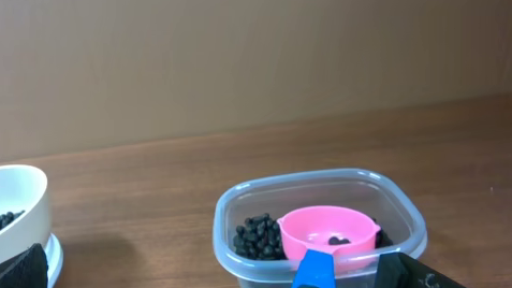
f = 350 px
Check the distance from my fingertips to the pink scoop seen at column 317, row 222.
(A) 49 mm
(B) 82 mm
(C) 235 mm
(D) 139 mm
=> (C) 235 mm
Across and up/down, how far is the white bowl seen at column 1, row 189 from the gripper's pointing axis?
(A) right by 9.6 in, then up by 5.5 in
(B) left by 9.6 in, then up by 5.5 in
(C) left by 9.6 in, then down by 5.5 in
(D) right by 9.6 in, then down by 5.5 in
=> (C) left by 9.6 in, then down by 5.5 in
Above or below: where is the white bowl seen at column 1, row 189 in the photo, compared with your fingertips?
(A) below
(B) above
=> (B) above
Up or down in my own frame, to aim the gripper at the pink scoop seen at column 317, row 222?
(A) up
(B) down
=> (B) down
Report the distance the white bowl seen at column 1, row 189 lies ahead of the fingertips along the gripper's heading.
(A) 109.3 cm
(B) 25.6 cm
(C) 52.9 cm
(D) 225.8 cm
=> (B) 25.6 cm
